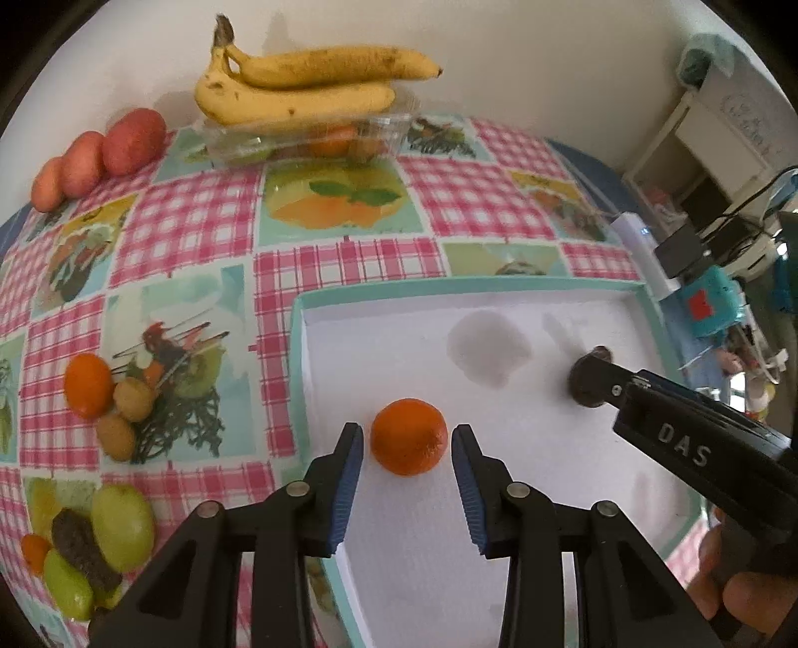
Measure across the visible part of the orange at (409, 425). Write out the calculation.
True span: about 3.5 cm
Opposite edges: (409, 398), (409, 477)
Span in pixels = 477 - 398 = 79 px
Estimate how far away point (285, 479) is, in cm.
13.5
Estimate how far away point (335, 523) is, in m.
0.068
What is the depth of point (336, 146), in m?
0.212
